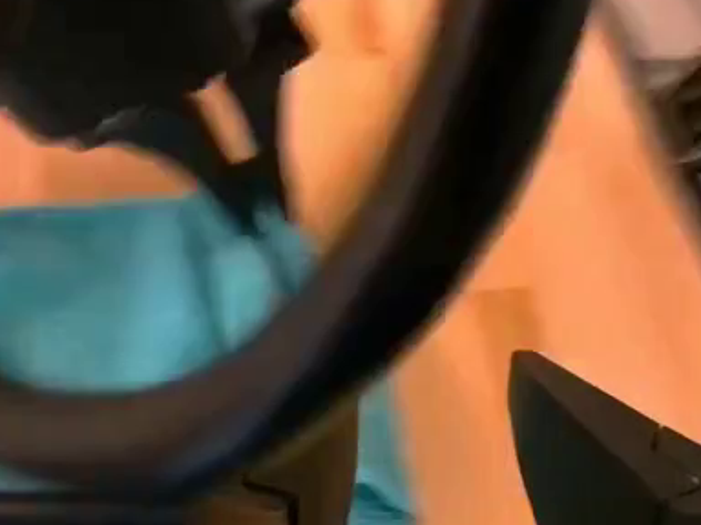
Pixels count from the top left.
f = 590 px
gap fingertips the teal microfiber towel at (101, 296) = 13.9 centimetres.
